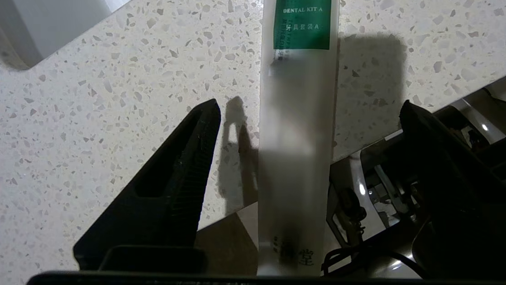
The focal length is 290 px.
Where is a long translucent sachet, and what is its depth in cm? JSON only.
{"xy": [299, 95], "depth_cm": 13.5}
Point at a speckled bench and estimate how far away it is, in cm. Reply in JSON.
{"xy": [110, 95], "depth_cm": 16.4}
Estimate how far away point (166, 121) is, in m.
0.16
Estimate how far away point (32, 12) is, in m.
0.20
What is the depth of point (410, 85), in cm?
14.7
